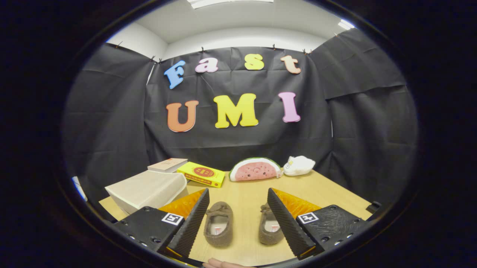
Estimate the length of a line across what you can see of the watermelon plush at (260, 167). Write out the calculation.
Real span ≈ 27.8 cm
Endpoints: (230, 171), (279, 166)
Span in pixels = √((279 − 230)² + (171 − 166)²) = 49 px
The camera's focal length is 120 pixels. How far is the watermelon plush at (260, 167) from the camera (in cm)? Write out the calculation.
Depth = focal length × real span / span in pixels = 120 × 27.8 / 49 = 68.1 cm
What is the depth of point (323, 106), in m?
0.922
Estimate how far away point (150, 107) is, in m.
0.964
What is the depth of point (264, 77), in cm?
99.0
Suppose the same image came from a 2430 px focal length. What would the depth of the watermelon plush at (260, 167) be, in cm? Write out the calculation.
Depth = focal length × real span / span in pixels = 2430 × 27.8 / 49 = 1378.7 cm
